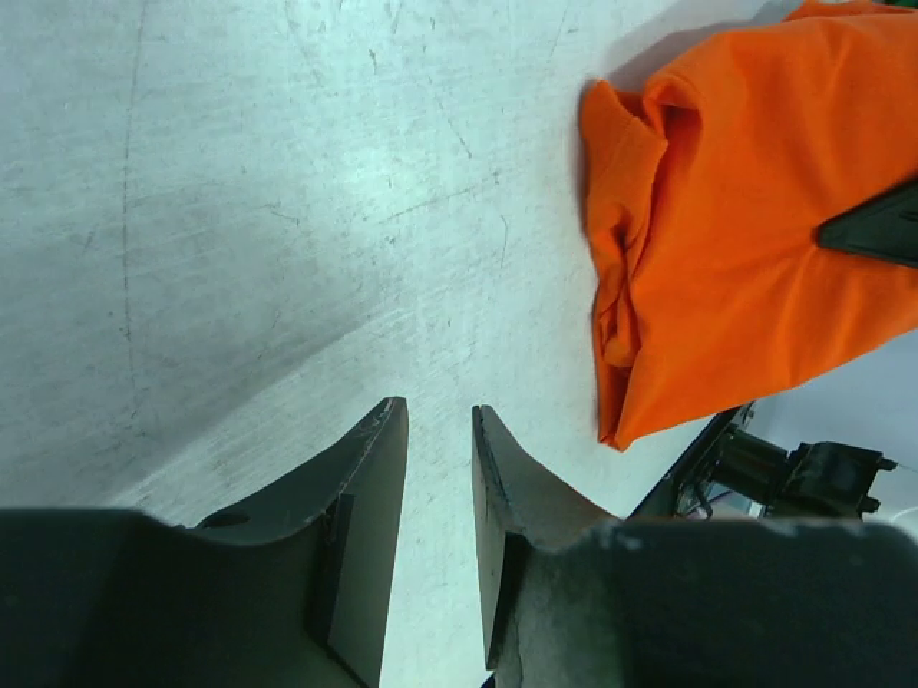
| the shirt at (732, 237) side-to-side offset from the fingertips | 138 millimetres right. |
| forward TCP travel left to the shirt at (732, 237) | 136 millimetres. |
